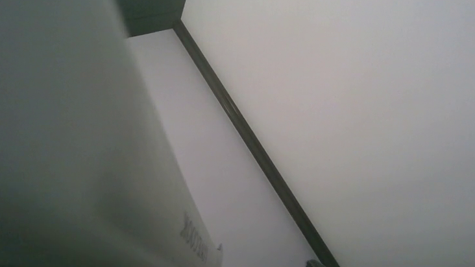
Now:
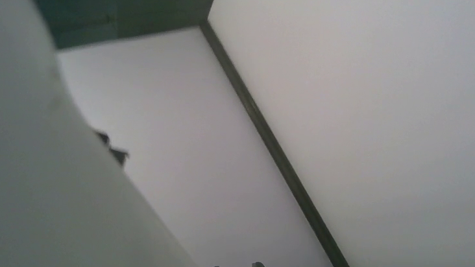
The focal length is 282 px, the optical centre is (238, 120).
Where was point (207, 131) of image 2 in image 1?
[187, 133]
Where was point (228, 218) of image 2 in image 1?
[212, 219]
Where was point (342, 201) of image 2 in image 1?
[323, 194]
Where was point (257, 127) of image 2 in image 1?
[236, 126]
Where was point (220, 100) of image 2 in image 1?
[198, 101]
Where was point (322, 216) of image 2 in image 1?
[306, 211]
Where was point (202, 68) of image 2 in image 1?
[179, 70]
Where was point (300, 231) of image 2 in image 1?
[285, 227]
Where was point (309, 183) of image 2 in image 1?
[291, 179]
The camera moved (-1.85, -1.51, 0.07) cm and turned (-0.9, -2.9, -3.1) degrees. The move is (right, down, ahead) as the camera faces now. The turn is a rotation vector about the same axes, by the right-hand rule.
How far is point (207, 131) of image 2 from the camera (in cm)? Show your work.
In image 1: (187, 133)
Lens distortion: small
With the camera's turn undone = (187, 133) rotated by (0.9, 2.9, 3.1) degrees = (201, 126)
Parallax in x = 201 - 207 = -6 px, too small to triangulate
Estimated depth: about 79.4 cm
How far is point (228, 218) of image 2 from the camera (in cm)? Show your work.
In image 1: (212, 219)
Lens distortion: small
With the camera's turn undone = (212, 219) rotated by (0.9, 2.9, 3.1) degrees = (221, 213)
Parallax in x = 221 - 228 = -7 px, too small to triangulate
Estimated depth: about 72.3 cm
